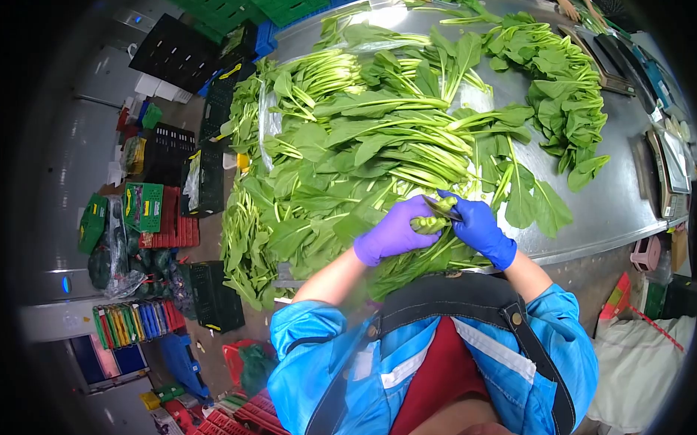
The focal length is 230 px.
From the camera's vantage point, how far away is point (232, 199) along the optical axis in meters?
0.94

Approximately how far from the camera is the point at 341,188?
1.913 feet

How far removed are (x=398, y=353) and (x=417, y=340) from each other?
26mm

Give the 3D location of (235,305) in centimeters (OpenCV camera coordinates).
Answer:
(-94.4, 71.3, 163.2)

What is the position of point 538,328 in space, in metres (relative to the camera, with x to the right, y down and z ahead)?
(0.226, 0.129, 0.178)

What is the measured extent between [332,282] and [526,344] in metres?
0.29

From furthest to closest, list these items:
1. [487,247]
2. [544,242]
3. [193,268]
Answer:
1. [193,268]
2. [544,242]
3. [487,247]

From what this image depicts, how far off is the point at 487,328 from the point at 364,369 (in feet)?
0.46

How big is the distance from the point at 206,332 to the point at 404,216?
102.53 inches

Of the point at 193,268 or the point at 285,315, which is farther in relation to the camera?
the point at 193,268

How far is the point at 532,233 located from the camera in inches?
17.02

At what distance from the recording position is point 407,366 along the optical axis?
0.18 metres

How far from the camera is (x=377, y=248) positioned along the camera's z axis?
0.33 m

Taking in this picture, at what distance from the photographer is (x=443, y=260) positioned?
1.570ft

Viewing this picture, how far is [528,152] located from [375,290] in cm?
52.5

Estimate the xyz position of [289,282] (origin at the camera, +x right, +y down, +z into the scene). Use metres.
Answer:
(-0.172, 0.187, 0.635)

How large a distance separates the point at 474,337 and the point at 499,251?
181 millimetres

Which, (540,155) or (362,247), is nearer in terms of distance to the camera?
(362,247)

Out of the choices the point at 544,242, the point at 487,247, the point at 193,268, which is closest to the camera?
the point at 487,247

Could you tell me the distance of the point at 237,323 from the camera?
1.64 metres

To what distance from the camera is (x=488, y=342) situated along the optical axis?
16.4cm

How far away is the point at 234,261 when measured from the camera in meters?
0.78
